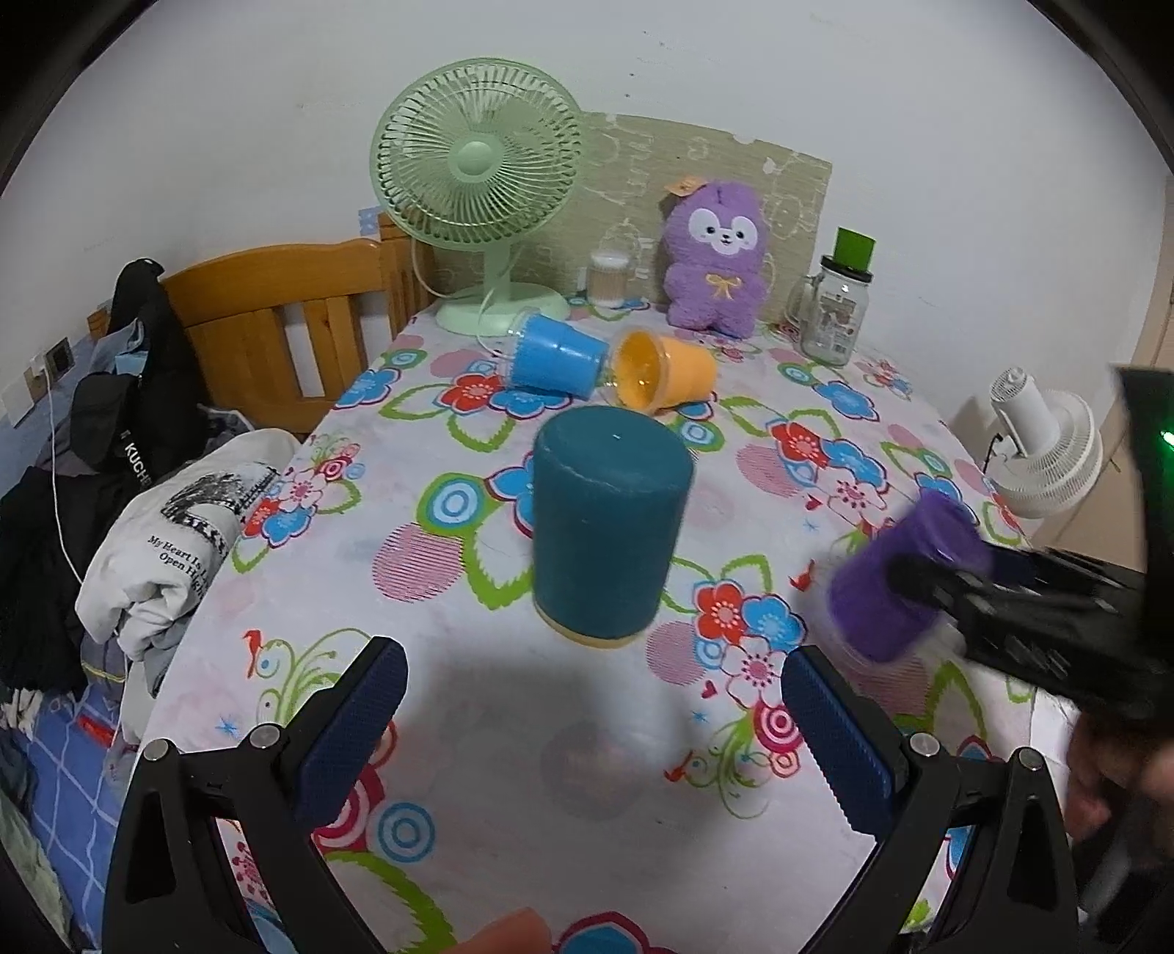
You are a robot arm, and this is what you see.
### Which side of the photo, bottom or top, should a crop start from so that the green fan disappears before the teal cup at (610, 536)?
top

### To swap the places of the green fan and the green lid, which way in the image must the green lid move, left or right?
left

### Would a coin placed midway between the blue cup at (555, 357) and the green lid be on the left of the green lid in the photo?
yes

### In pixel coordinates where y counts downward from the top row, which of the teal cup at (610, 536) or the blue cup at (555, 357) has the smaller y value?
the blue cup

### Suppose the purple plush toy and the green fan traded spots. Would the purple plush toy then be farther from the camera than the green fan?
no

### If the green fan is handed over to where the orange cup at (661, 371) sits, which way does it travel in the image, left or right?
right

